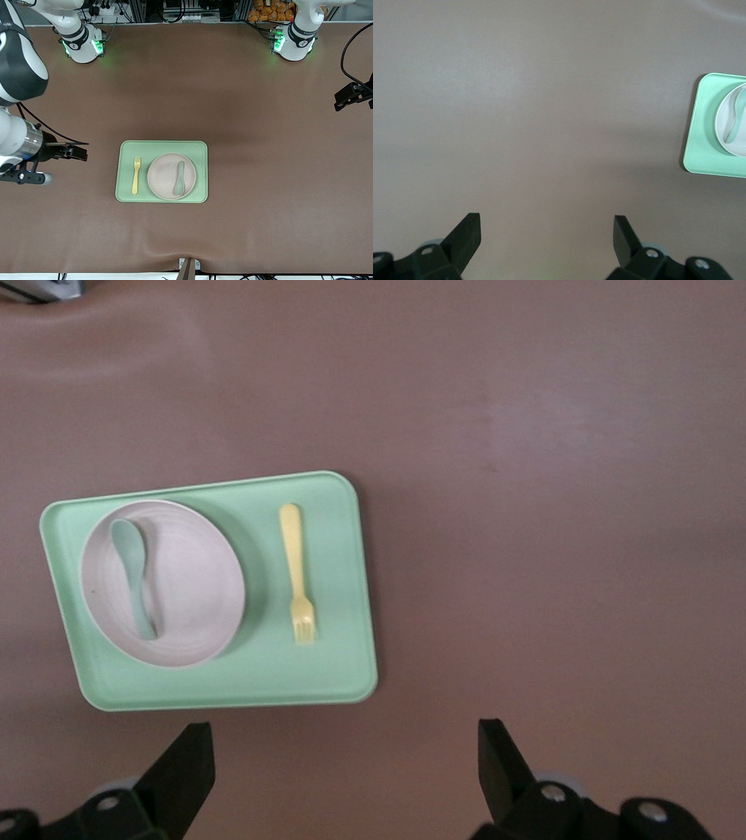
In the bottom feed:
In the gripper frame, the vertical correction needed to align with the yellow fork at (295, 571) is 1.0 centimeters up.
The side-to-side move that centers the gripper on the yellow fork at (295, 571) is 7.6 centimeters to the left.
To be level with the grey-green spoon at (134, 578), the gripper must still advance 36.0 centimeters.
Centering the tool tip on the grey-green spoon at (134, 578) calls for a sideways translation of 26.6 centimeters to the left.
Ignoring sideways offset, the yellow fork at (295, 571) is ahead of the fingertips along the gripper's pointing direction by 34.6 centimeters.
